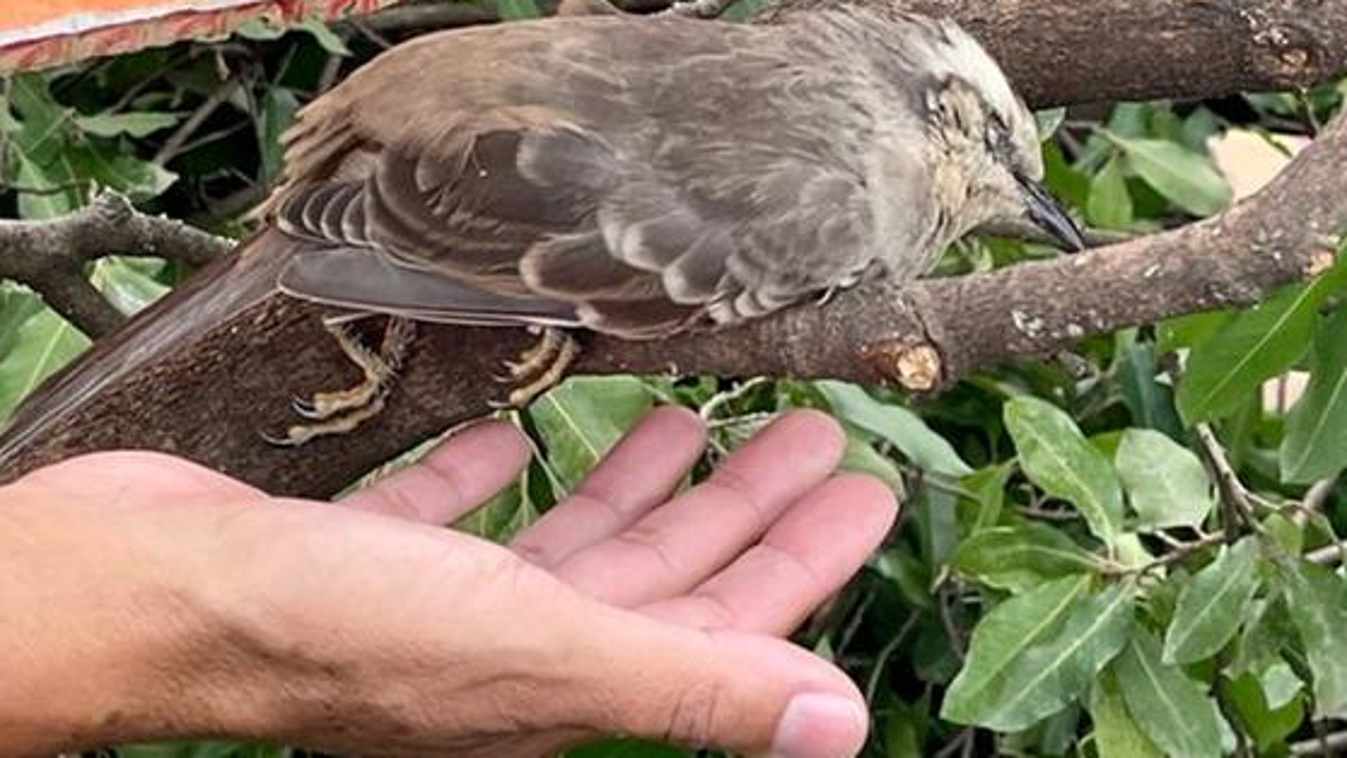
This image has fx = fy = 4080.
From the viewpoint of this photo, the bird at pixel (607,189) is 0.874 metres away.
The point at (418,278) appears at a camera distance of 0.867 metres.
The distance from the camera to the point at (1309,47) is 0.925 metres.
From the lens, the point at (783,66) is about 0.907 metres away.
The z-distance from the camera to the point at (1278,15) is 0.926 metres.
